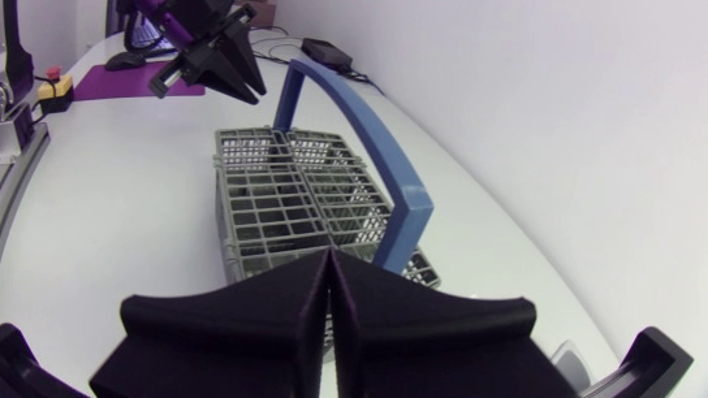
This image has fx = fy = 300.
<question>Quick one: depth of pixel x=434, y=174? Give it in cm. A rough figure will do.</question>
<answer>61cm, roughly.</answer>
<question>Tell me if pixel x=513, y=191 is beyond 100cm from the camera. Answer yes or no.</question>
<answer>no</answer>
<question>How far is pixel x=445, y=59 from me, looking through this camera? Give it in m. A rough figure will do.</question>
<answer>Estimated at 0.69m.</answer>
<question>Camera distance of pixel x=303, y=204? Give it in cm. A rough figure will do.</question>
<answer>Looks like 24cm.</answer>
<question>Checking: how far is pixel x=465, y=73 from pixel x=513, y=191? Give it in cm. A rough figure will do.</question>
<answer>31cm or so.</answer>
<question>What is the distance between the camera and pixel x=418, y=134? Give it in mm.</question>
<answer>753mm from the camera.</answer>
